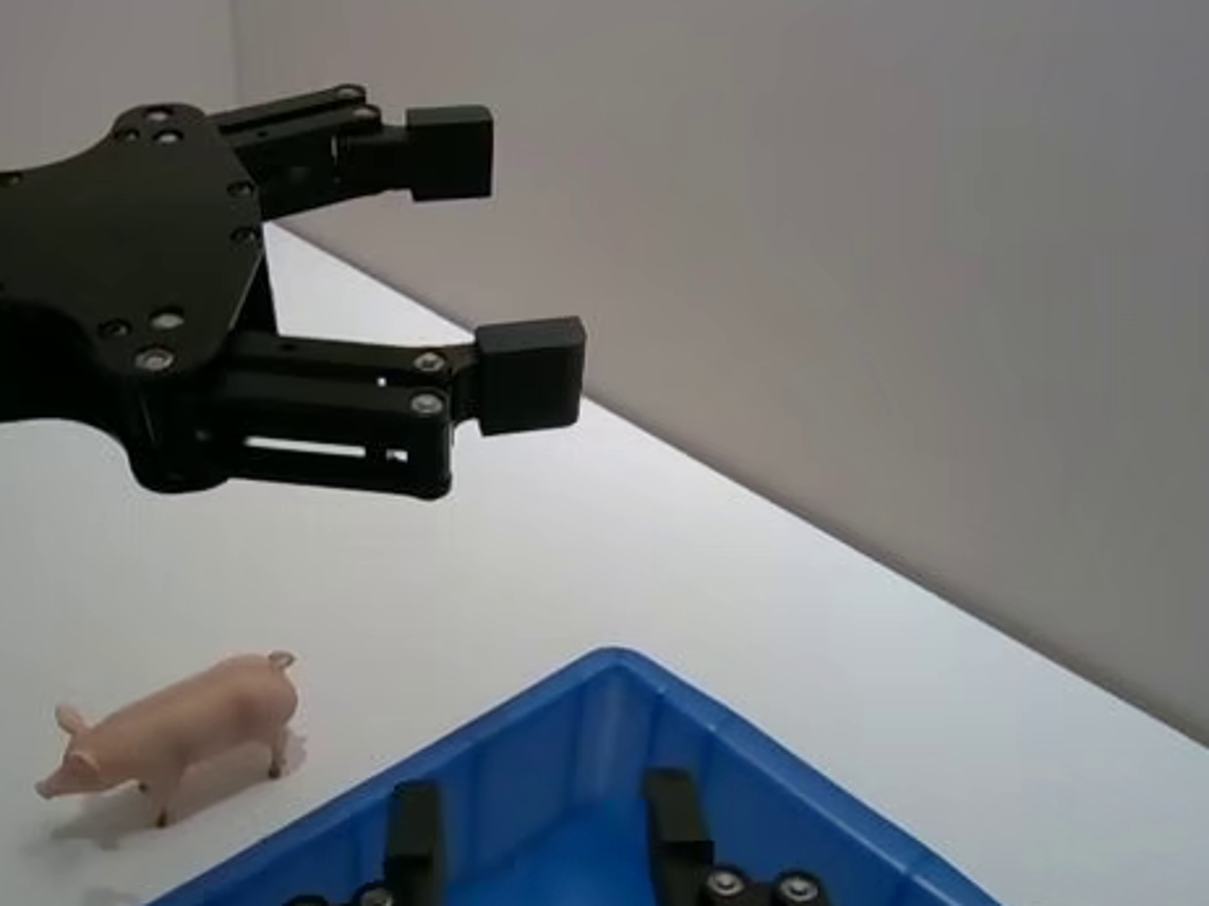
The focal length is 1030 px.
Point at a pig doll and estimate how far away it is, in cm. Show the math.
Location: (184, 729)
Opposite edges: (36, 788), (297, 712)
Size in the image = √((297 - 36)² + (788 - 712)²) = 272 px
Real size ≈ 9.1 cm
Distance from the camera = focal length × real size / size in the image = 1030 × 9.1 / 272 = 34.5 cm
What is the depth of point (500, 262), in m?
0.702
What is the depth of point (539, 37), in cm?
60.6
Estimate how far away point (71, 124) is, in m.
0.809
